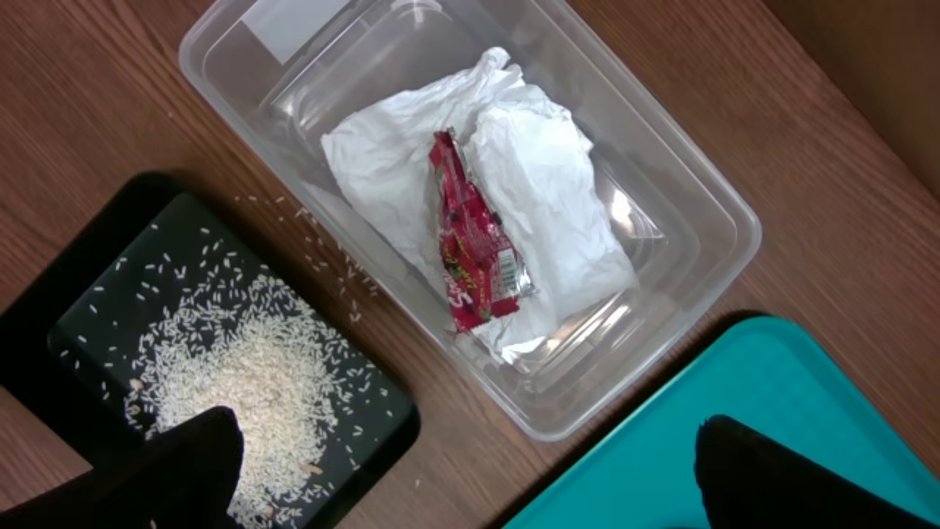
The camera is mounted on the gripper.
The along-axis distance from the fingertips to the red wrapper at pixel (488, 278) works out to 0.219 meters.
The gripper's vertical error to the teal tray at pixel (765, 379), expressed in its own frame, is 0.178 meters down.
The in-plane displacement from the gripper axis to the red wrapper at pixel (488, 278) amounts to 0.011 meters to the right and 0.079 meters down.
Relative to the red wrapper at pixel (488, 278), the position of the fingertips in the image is lower.
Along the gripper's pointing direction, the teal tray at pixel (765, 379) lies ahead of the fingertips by 0.233 meters.
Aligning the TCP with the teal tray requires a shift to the right.
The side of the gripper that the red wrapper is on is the right.
